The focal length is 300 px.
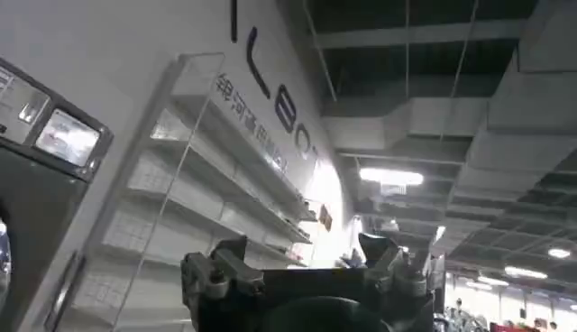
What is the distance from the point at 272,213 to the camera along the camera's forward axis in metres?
3.131

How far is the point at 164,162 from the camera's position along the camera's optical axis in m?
1.960

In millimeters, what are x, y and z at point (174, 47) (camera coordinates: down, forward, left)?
(-879, 2099, 832)

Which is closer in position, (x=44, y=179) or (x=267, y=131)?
(x=44, y=179)

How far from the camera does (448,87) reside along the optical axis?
4528mm

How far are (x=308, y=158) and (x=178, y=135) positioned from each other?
9.939 feet

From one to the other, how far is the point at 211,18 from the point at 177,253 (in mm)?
1887

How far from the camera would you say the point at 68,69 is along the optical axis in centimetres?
147.5

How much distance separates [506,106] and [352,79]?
8.738ft

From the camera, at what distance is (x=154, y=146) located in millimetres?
1819

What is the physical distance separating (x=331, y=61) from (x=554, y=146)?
11.117ft

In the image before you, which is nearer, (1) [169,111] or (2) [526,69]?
(1) [169,111]

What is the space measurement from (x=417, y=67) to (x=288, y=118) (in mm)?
2295

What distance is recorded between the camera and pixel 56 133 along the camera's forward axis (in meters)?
0.595

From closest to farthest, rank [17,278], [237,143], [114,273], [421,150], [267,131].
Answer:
[17,278]
[114,273]
[237,143]
[267,131]
[421,150]

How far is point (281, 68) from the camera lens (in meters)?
3.798

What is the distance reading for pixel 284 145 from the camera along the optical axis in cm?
402.0

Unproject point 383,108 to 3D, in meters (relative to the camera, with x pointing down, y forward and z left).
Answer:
(-1.051, 4.973, -1.526)

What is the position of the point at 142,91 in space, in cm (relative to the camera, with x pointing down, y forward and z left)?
(-50.7, 187.7, 94.4)

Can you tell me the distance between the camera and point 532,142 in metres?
3.868

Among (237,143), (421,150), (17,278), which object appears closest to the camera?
(17,278)

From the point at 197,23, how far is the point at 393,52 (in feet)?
10.898

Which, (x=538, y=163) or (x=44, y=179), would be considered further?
(x=538, y=163)
